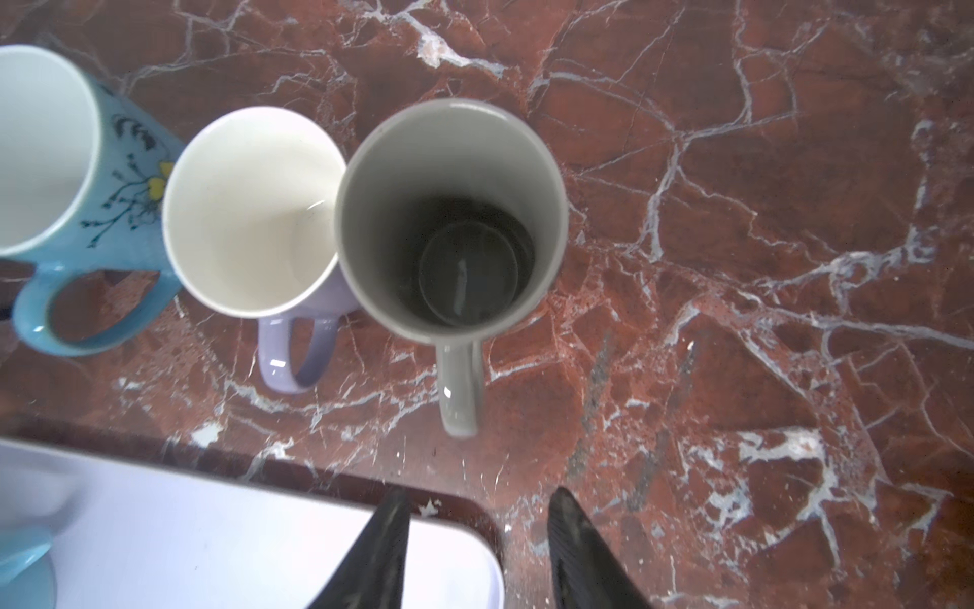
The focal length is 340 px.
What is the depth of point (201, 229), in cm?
16.1
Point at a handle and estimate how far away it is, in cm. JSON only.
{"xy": [458, 358], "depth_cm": 12.4}
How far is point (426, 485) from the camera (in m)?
0.222
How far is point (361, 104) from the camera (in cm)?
24.3
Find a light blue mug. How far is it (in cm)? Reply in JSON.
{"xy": [66, 180], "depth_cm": 17.6}
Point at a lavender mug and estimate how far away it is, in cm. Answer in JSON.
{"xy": [251, 189], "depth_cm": 17.9}
